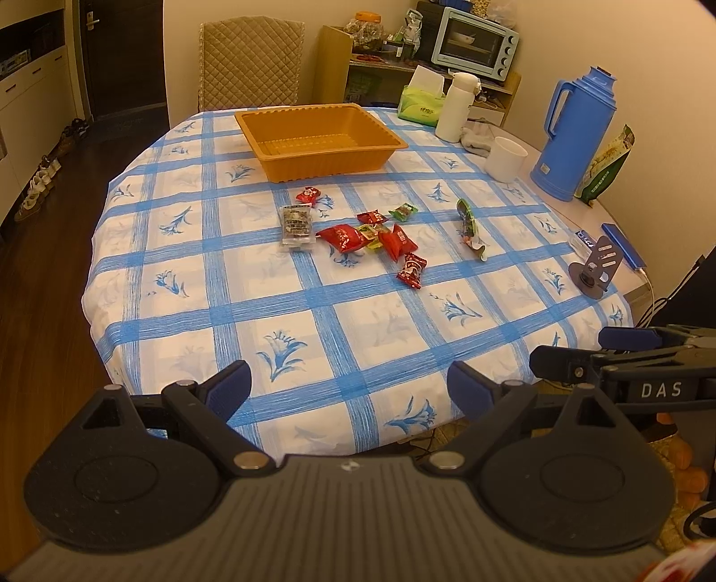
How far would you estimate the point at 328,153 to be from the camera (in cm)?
50.5

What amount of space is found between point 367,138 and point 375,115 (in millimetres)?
230

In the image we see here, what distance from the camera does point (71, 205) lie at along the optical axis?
148.9cm

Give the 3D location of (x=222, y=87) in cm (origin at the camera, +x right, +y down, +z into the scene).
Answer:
(-52.9, -81.1, 114.2)

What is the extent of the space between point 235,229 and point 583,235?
2.133 ft

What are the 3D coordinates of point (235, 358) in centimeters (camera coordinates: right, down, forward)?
(-11.9, 7.8, 32.8)

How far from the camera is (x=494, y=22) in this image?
3.716 feet

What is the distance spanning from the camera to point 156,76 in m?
2.211

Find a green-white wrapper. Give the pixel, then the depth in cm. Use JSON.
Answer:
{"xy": [469, 228], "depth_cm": 50.2}

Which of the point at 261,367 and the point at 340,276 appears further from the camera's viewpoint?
the point at 340,276

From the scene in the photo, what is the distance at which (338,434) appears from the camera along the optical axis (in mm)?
299

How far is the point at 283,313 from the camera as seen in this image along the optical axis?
37.4 centimetres

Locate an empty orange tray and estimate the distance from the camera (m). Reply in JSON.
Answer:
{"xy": [269, 123], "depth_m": 0.608}

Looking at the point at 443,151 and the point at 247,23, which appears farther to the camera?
the point at 247,23

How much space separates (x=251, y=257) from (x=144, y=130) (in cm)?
263.2

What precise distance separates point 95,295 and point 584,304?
0.745m

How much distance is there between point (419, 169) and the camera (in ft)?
2.116

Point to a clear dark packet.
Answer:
[296,224]

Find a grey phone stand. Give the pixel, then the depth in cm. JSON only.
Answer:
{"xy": [598, 267], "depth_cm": 46.2}

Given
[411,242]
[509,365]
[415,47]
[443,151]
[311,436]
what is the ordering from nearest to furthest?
[311,436], [509,365], [411,242], [443,151], [415,47]

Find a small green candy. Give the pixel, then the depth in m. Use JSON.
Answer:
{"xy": [404, 211], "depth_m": 0.514}

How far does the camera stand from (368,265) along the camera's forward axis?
0.443 meters

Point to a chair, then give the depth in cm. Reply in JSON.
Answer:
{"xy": [251, 63], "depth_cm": 111.7}
